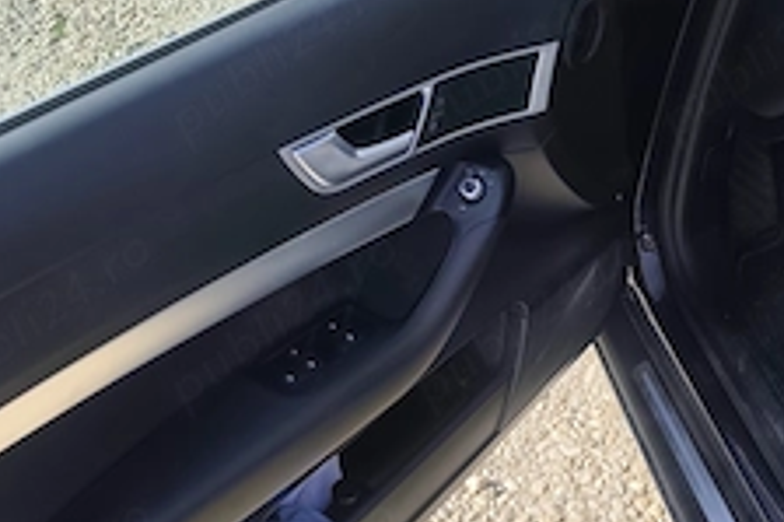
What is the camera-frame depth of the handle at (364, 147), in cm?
69.8
